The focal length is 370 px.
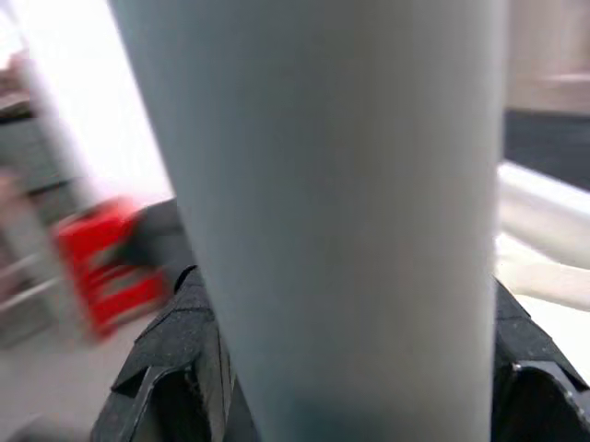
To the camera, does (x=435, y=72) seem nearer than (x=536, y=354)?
Yes

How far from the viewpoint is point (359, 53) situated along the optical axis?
0.036 metres

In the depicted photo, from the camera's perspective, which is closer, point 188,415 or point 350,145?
point 350,145

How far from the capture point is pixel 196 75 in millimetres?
40

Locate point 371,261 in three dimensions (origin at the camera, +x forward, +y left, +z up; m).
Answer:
(0.045, -0.009, -0.005)

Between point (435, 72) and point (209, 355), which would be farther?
point (209, 355)

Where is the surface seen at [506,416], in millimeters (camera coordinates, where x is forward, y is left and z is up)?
(61, -35, -33)

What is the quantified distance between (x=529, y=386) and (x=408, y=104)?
51mm

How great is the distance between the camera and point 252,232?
0.046 metres

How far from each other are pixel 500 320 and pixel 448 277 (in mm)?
25

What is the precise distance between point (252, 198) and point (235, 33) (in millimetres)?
17

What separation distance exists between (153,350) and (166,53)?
4.7 centimetres

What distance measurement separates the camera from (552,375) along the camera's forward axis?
0.189 feet

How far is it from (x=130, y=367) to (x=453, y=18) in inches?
2.58

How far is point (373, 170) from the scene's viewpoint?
40mm

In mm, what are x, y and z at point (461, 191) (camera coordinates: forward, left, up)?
(44, -19, 3)

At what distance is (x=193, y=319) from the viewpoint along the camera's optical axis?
2.66 inches

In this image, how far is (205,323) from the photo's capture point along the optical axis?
0.066 metres

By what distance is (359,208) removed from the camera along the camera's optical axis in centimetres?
4.2

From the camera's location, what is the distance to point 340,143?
39mm
